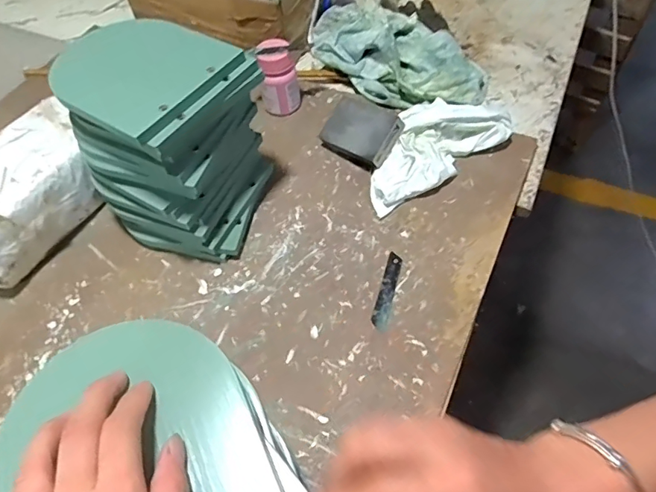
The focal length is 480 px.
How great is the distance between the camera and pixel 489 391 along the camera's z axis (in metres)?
1.419

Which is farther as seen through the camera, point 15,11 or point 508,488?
point 15,11

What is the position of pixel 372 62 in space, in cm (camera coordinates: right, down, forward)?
(6.9, -28.4, 74.0)

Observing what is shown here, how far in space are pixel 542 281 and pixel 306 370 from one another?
1.188m

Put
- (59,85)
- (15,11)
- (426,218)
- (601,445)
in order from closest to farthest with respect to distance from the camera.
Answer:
(601,445)
(59,85)
(426,218)
(15,11)

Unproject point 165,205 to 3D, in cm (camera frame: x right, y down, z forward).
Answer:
(-17.3, -4.3, 50.7)

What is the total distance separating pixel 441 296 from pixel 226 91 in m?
0.324

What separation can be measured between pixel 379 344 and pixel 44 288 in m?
0.419

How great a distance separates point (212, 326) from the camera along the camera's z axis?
1.781 feet

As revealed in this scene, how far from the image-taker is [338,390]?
1.611 ft

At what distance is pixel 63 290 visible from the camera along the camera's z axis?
0.588 meters

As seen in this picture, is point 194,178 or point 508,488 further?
point 194,178

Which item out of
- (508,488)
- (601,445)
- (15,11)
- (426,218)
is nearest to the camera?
(508,488)

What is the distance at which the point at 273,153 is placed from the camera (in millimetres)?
698

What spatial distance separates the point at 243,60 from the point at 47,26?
0.735 metres

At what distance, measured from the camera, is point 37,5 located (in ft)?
3.297

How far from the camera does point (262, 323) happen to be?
542 mm

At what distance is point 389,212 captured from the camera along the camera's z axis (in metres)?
0.620

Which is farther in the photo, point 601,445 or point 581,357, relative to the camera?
point 581,357

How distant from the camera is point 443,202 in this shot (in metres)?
0.623

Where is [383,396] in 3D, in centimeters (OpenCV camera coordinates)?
(5.6, 15.2, 48.4)

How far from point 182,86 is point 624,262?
1627mm

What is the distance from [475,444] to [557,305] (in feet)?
4.463
